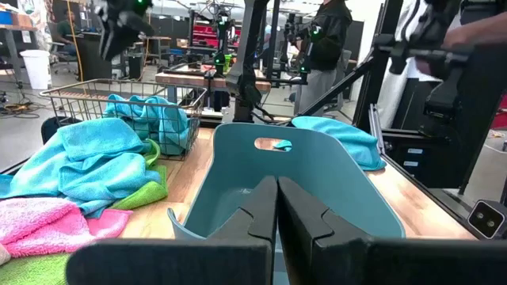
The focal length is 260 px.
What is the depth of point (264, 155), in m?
0.44
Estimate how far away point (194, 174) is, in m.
0.50
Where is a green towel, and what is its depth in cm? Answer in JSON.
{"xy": [36, 270], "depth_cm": 23.0}
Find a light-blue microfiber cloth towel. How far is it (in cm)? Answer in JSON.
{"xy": [358, 142], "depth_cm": 61.5}
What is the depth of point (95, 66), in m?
5.00
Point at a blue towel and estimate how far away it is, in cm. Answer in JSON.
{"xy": [159, 123], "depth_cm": 52.4}
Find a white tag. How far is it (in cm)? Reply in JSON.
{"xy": [25, 32], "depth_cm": 449.7}
